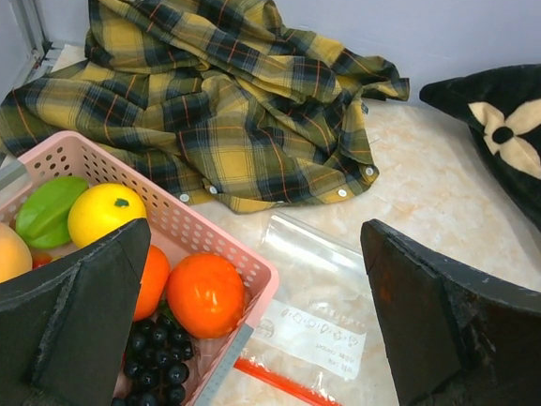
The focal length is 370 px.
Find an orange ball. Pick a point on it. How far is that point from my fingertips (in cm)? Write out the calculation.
Where the fingertips would meet: at (255, 228), depth ≈ 14.9 cm
Orange ball: at (205, 288), depth ≈ 35.1 cm
Ahead = object depth − fingertip depth = 35.1 − 14.9 = 20.2 cm
Right of the fingertips ≈ -4.7 cm
Down from the fingertips ≈ 8.3 cm
Total distance = √(ahead² + right² + down²) = √(20.2² + (-4.7)² + 8.3²) = 22.3 cm
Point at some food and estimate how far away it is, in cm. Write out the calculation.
Pixel: (40, 220)
Edge pixels: (37, 247), (60, 177)
Span in the image = √((60 − 37)² + (247 − 177)²) = 74 px
True span ≈ 7.8 cm
Depth = focal length × true span / span in the image = 370 × 7.8 / 74 = 39.0 cm
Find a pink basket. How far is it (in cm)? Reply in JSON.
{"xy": [183, 233], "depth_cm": 41.4}
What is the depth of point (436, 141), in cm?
66.5
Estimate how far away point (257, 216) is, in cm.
49.6
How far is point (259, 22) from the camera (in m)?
0.575
